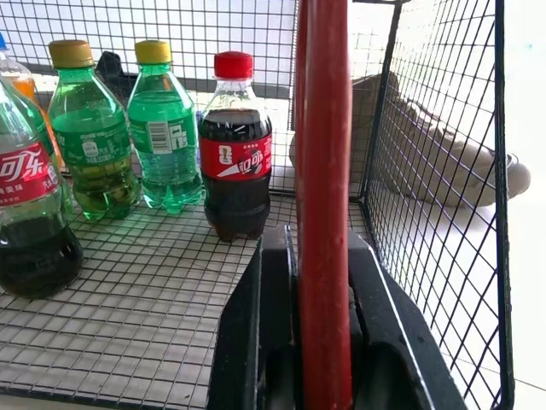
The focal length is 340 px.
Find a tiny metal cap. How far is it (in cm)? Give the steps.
Location: (69, 53)
Edges: (70, 40), (71, 68)
Size in the image = √((71 - 70)² + (68 - 40)²) = 28 px
True size ≈ 2.1 cm
Distance from the camera = focal length × true size / size in the image = 340 × 2.1 / 28 = 25.5 cm
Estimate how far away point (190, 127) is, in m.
0.313
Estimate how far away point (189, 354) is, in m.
0.205
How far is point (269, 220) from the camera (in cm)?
33.7
